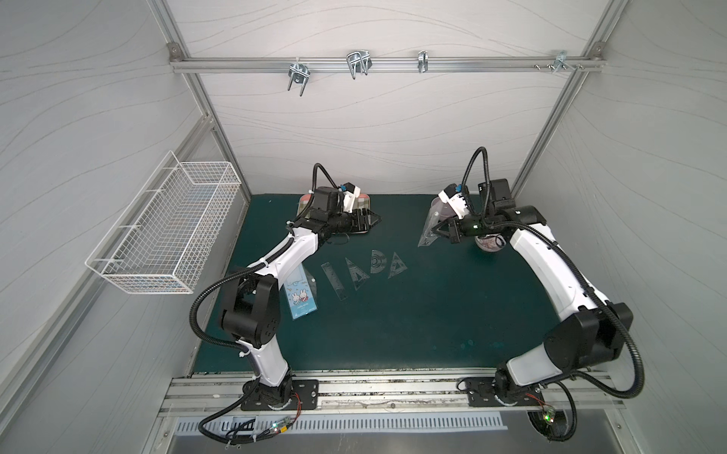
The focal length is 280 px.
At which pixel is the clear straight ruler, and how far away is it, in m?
(328, 269), 1.008 m
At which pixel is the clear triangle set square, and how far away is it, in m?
(397, 270), 1.007 m
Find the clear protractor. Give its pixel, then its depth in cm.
(378, 261), 102.9 cm
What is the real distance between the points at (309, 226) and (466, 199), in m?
0.400
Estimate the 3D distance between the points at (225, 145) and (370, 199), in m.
0.595
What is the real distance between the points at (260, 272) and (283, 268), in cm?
4.4
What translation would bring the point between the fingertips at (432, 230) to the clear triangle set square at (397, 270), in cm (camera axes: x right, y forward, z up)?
-8.2, 21.4, -15.2
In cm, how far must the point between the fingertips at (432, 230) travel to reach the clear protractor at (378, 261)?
30.5
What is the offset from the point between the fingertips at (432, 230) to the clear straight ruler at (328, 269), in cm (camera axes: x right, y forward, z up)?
-33.3, 21.5, -14.9
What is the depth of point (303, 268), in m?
1.004
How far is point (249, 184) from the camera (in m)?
1.209
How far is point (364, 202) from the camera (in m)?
1.191
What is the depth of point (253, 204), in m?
1.225
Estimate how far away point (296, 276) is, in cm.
97.8
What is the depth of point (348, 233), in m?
0.800
